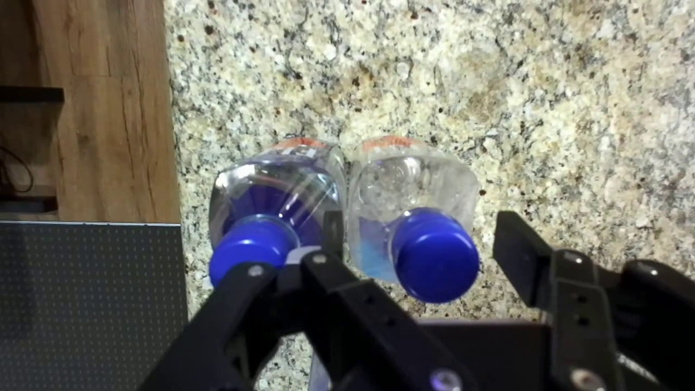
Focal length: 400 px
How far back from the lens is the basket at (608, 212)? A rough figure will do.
not in frame
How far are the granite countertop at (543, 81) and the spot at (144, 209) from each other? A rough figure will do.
1191 millimetres
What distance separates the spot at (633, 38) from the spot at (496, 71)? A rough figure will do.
100 millimetres
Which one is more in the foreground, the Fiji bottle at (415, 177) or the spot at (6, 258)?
the Fiji bottle at (415, 177)
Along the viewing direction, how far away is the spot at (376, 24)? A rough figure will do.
288 millimetres
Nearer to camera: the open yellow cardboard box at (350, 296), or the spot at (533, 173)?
can't see any open yellow cardboard box
